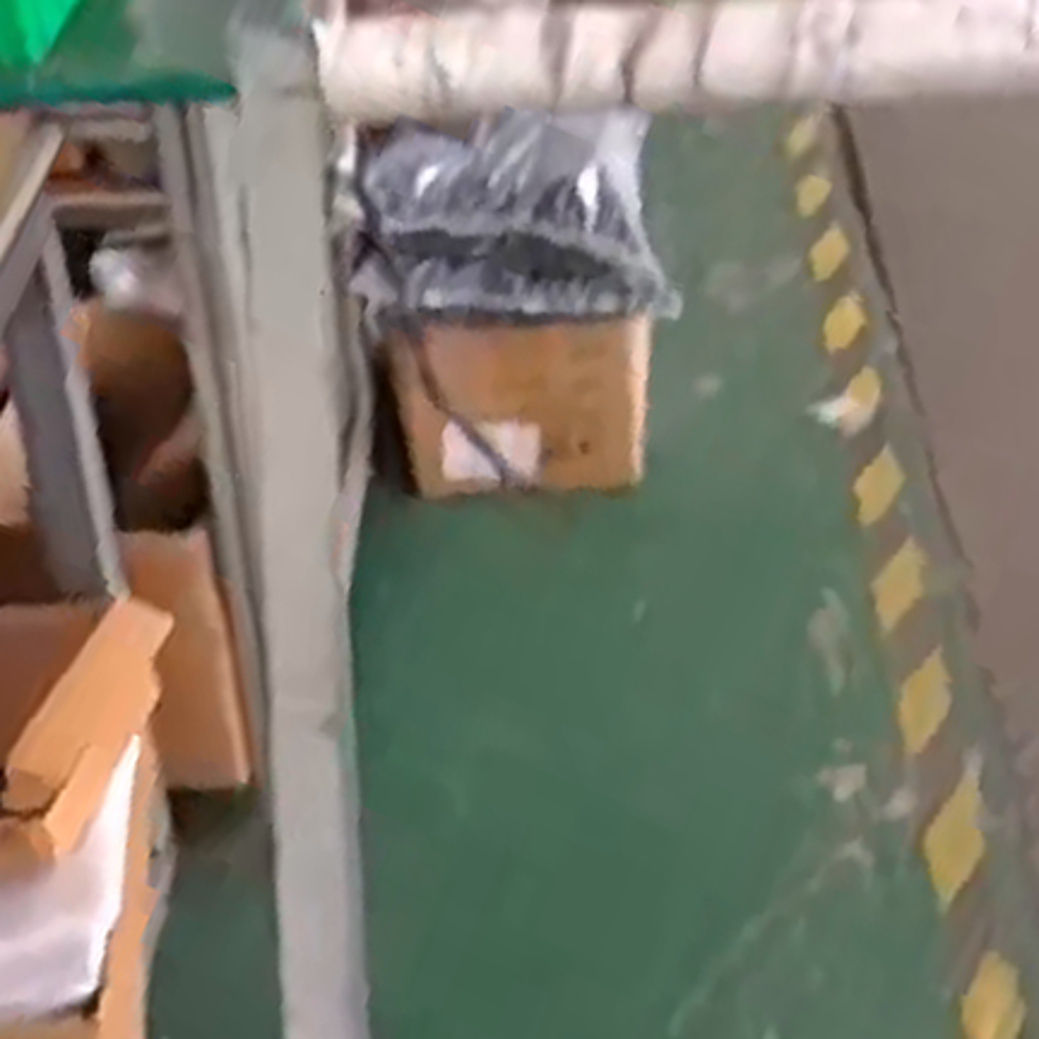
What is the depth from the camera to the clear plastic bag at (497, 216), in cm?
184.4
